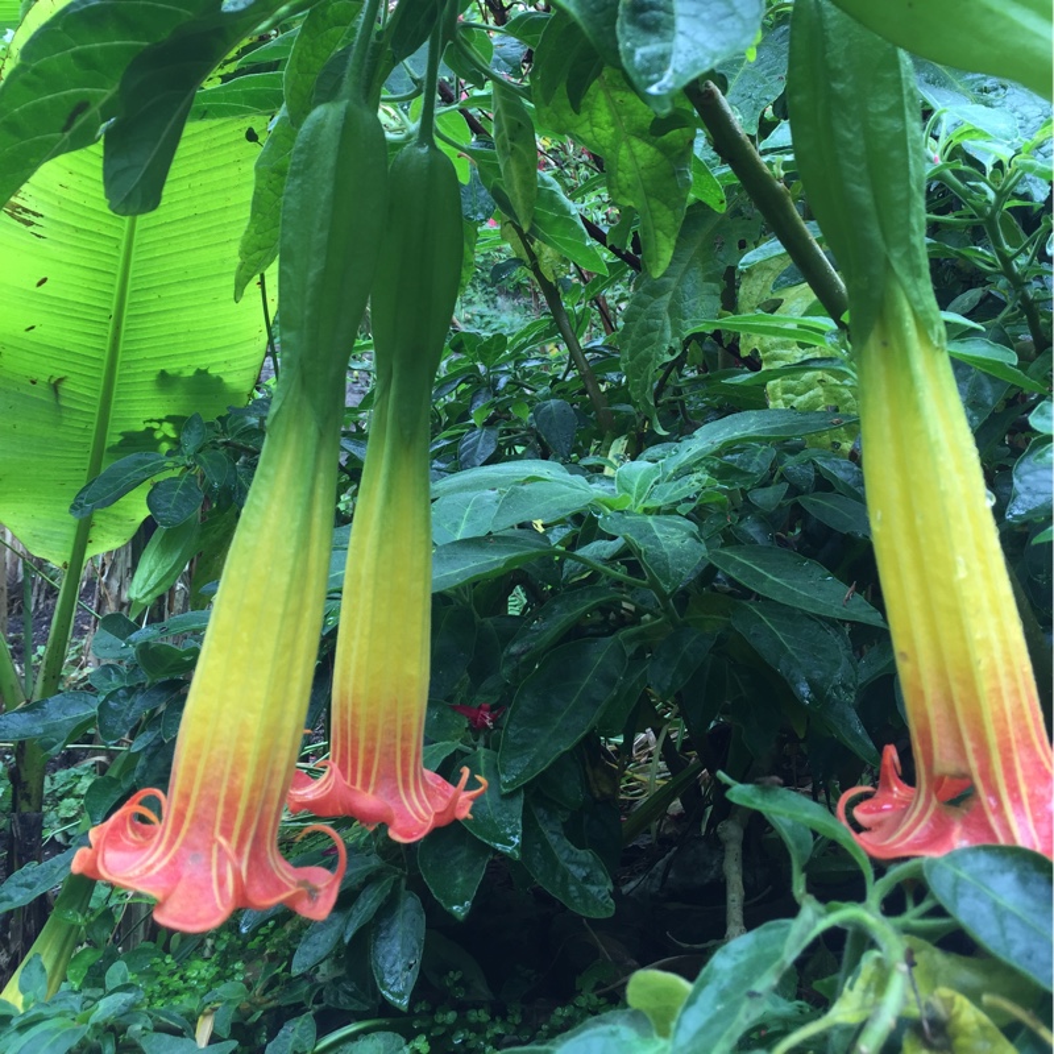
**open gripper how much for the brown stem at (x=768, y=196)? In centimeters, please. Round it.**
~1 cm

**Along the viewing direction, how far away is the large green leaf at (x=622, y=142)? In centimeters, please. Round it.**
~46 cm

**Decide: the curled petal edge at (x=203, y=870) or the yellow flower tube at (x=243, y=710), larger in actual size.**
The yellow flower tube

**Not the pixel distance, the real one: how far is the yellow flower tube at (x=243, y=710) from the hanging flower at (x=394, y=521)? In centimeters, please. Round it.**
~7 cm

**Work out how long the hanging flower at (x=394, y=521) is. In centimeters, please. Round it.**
~21 cm

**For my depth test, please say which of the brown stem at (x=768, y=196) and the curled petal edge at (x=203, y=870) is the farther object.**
The brown stem

